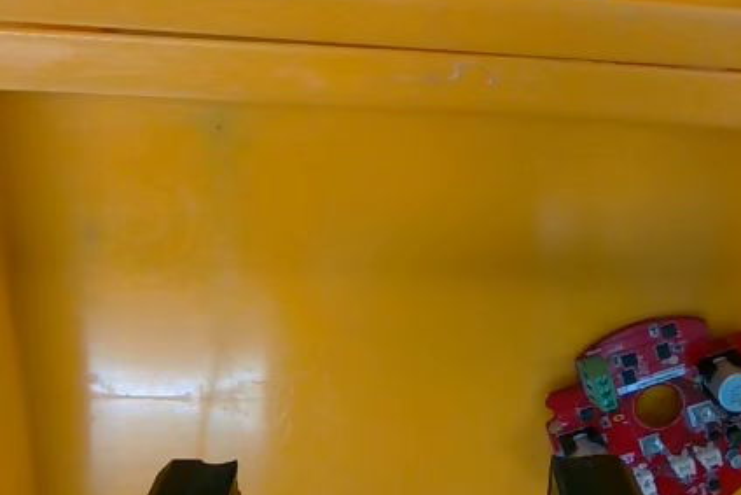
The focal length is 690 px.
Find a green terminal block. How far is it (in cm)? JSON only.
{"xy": [598, 382], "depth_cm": 26.8}
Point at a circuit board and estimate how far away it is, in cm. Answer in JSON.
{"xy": [689, 417], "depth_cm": 27.4}
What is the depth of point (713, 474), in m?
0.280
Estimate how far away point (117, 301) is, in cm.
25.5
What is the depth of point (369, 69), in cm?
16.5
